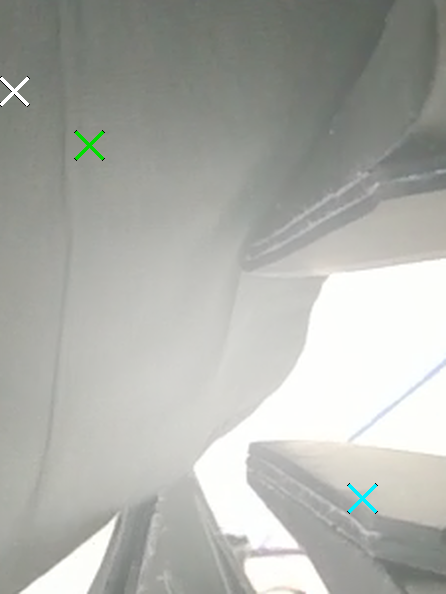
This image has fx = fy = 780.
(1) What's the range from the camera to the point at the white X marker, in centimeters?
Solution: 9.4
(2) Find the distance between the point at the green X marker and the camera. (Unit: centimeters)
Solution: 10.5
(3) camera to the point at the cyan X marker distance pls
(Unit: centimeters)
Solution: 9.0
